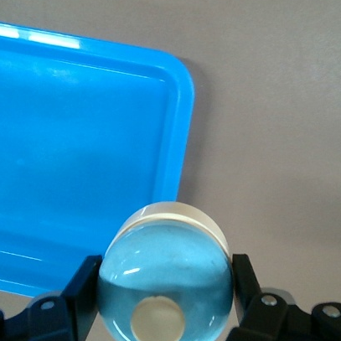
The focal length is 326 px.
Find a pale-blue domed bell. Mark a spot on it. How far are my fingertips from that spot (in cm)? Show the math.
Where the fingertips would meet: at (166, 267), depth ≈ 16.4 cm
Pale-blue domed bell: at (165, 278), depth ≈ 12.2 cm
Ahead = object depth − fingertip depth = 12.2 − 16.4 = -4.2 cm
Right of the fingertips ≈ 0.2 cm
Down from the fingertips ≈ -1.1 cm
Distance = √(ahead² + right² + down²) = √((-4.2)² + 0.2² + (-1.1)²) = 4.3 cm
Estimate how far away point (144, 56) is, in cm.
26.9
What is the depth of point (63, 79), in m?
0.308
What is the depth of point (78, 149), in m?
0.322
